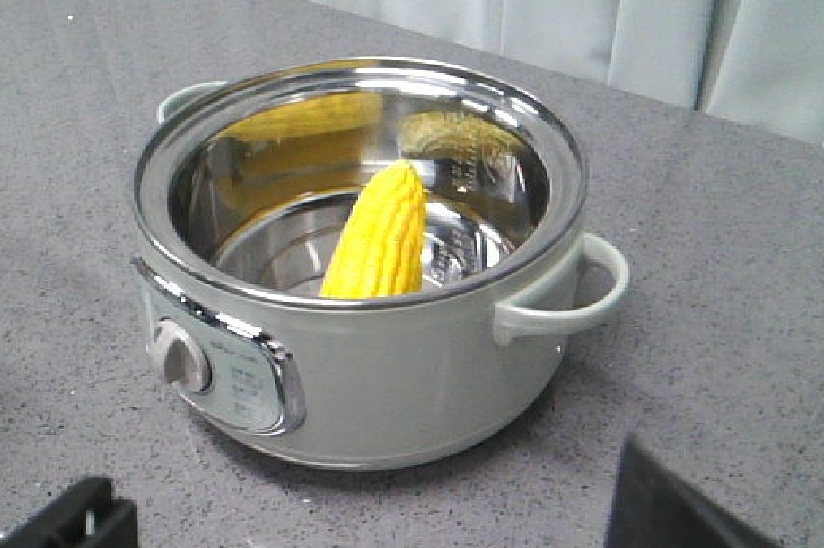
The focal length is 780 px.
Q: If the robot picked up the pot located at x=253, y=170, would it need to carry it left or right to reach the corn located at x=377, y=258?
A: right
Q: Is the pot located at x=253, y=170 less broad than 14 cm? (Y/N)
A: N
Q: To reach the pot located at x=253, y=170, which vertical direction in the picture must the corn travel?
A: up
